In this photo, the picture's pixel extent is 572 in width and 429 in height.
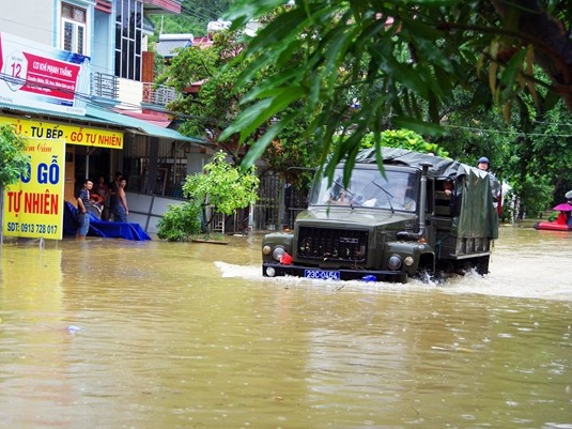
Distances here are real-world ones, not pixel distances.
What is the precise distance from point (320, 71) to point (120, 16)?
2811 centimetres

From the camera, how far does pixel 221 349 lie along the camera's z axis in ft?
29.3

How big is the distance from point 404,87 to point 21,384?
4542 millimetres

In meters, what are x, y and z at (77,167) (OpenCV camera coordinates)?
(-5.96, -1.35, 27.89)

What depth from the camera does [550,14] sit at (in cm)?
367

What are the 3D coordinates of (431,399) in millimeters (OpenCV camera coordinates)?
(1065, 1355, 7089)

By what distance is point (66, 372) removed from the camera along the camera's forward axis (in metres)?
7.47

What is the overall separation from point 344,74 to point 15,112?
2005 cm

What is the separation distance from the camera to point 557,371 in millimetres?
8453

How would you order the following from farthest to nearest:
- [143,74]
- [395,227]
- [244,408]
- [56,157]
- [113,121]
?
[143,74]
[113,121]
[56,157]
[395,227]
[244,408]

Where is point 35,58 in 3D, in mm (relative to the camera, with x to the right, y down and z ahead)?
(-5853, -3653, 22827)

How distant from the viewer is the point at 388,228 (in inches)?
595

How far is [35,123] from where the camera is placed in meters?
23.1

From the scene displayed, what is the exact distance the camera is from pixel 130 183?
30.0 m

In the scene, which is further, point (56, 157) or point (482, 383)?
point (56, 157)

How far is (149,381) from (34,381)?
82 cm

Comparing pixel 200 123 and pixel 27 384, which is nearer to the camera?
pixel 27 384

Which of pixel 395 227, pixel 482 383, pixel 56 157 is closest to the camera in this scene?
pixel 482 383

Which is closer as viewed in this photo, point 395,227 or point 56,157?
point 395,227

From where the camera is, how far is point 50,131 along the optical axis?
23.6m

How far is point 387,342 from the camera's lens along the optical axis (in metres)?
9.74

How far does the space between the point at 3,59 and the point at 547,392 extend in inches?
676

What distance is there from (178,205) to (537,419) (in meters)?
21.3
